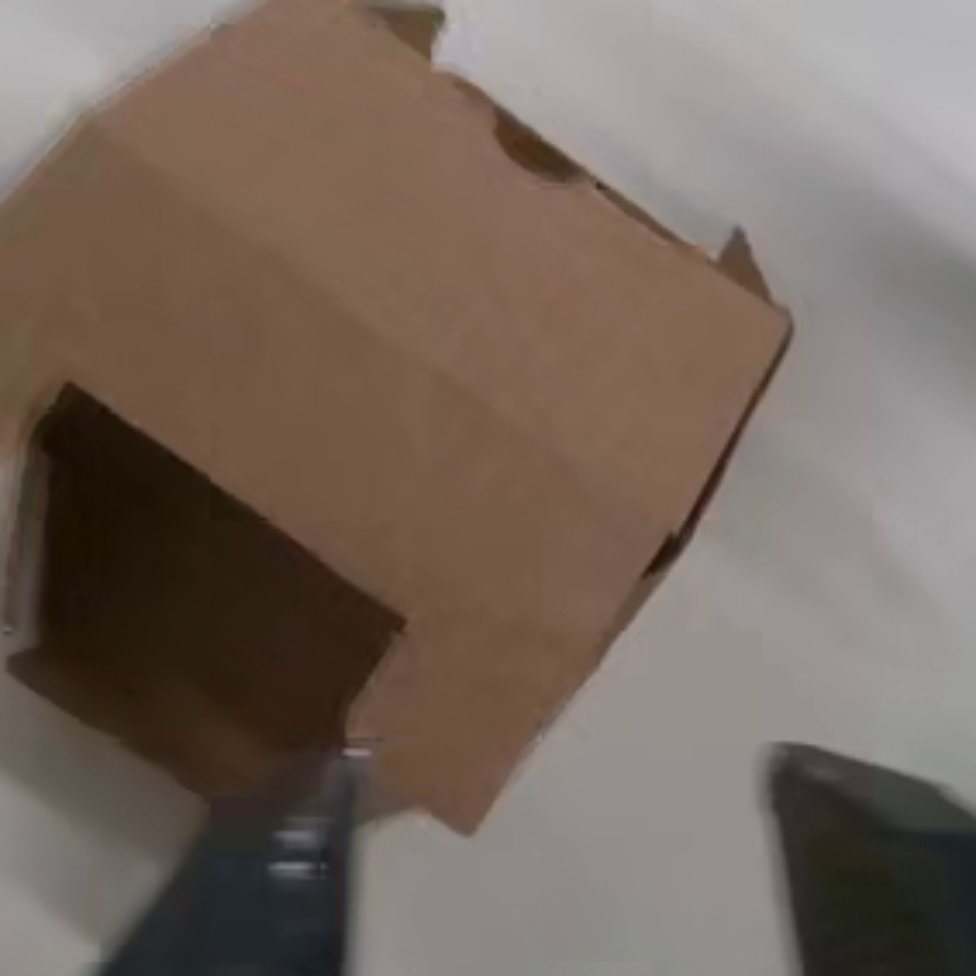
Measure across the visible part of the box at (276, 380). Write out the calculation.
Real span ≈ 7.6 cm
Edge pixels: (19, 184), (614, 637)
Span in pixels = √((614 − 19)² + (637 − 184)²) = 748 px
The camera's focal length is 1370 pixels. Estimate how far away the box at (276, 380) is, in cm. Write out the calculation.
Distance from the camera = focal length × real span ÷ span in pixels = 1370 × 7.6 ÷ 748 = 13.9 cm
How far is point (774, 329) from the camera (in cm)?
17.0
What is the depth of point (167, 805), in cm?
16.6
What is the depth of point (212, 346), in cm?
13.8
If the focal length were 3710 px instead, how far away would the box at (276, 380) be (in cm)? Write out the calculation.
Distance from the camera = focal length × real span ÷ span in pixels = 3710 × 7.6 ÷ 748 = 37.7 cm
